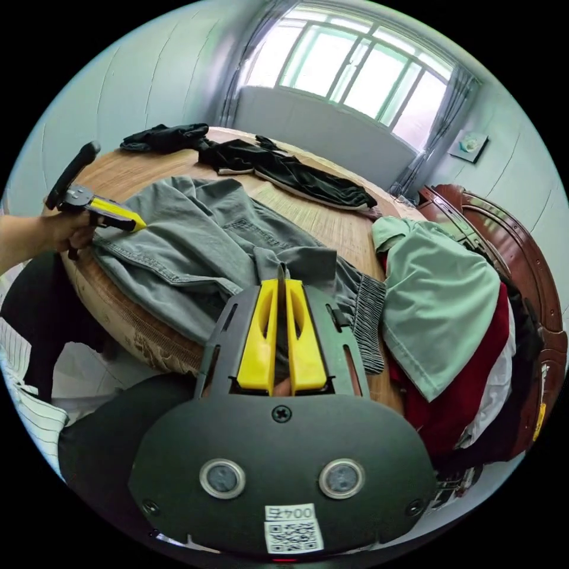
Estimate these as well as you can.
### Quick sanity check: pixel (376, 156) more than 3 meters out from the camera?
no

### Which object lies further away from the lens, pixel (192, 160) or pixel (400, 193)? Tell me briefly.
Pixel (400, 193), by depth.

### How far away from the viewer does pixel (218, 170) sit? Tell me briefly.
Maybe 0.508 meters.

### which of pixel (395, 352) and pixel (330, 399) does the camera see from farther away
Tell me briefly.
Pixel (395, 352) is deeper.

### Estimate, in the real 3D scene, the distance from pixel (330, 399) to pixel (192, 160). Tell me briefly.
~0.889 meters

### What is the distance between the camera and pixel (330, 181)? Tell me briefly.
I'd estimate 0.693 meters.

